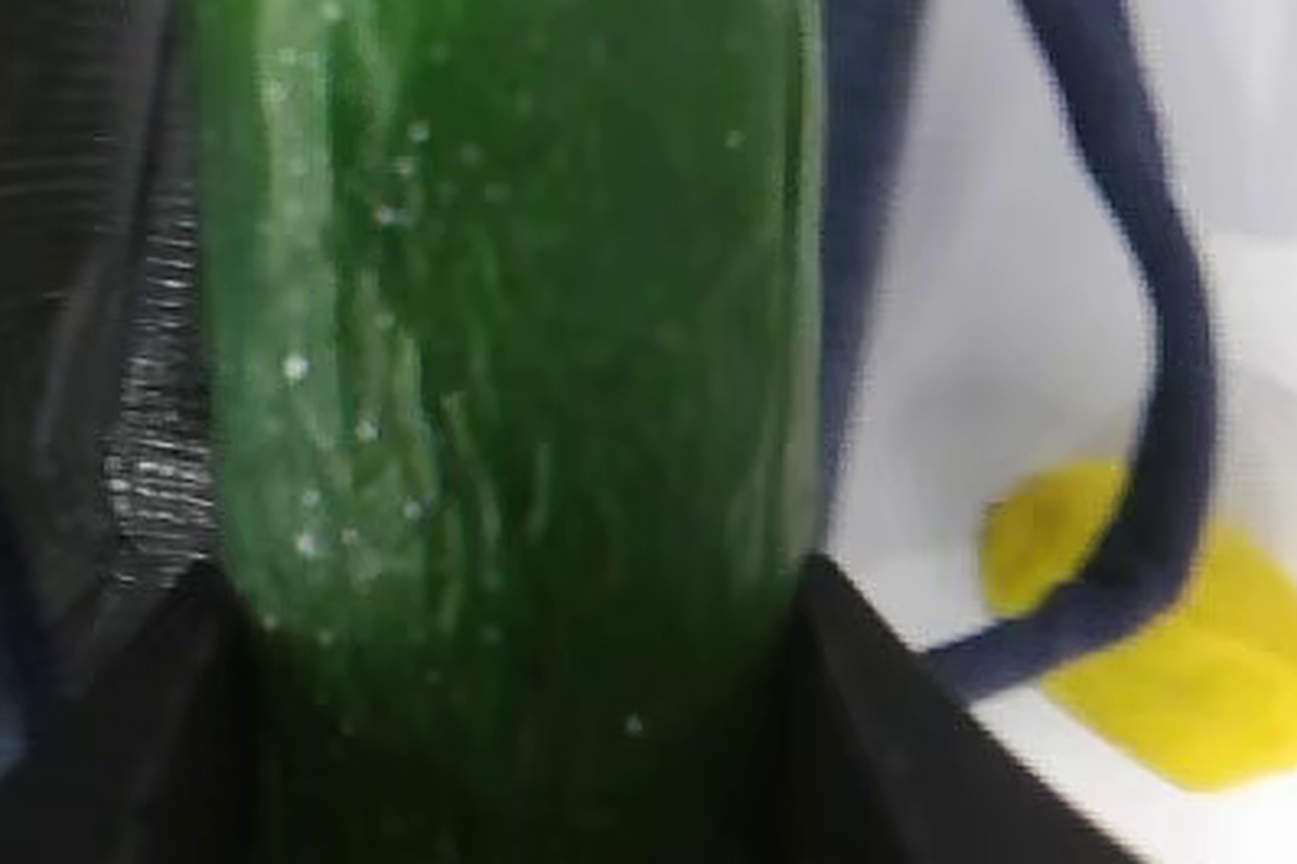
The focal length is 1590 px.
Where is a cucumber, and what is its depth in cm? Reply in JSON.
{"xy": [513, 262], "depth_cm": 9.1}
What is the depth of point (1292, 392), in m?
0.309
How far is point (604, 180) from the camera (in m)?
0.091
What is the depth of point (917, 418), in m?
0.339
